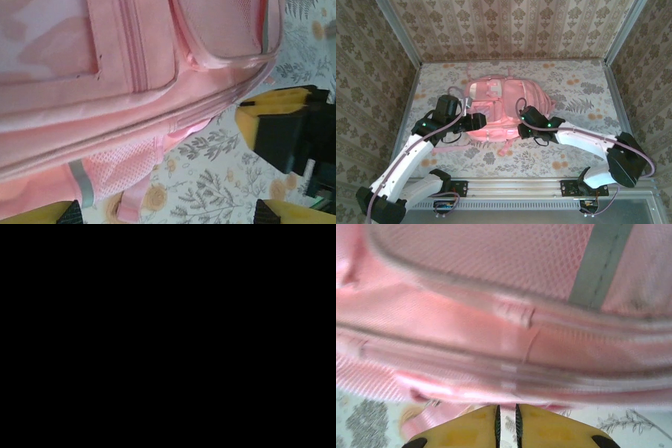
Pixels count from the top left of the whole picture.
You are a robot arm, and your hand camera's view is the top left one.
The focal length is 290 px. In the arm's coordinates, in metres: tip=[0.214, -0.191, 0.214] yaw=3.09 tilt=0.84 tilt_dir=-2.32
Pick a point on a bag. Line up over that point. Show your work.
Bag: pixel (109, 40)
Spot straight below the gripper: (59, 183)
Error right in the image ~ 0.013 m
Error up in the image ~ 0.089 m
Image right, in the arm's axes = (cos(yaw), sin(yaw)) = (cos(3.09), sin(3.09)) = (-0.999, 0.052)
Image up, in the arm's axes = (-sin(yaw), cos(yaw)) = (-0.052, -0.999)
Move = error right * image right + error up * image up = 0.013 * (-0.999, 0.052) + 0.089 * (-0.052, -0.999) = (-0.018, -0.088) m
New position = tip + move = (0.214, -0.191) + (-0.018, -0.088) = (0.196, -0.279) m
Length of the move = sqrt((-0.018)**2 + (-0.088)**2) = 0.090 m
Already lined up (within 0.02 m)? 0.090 >= 0.02, so no
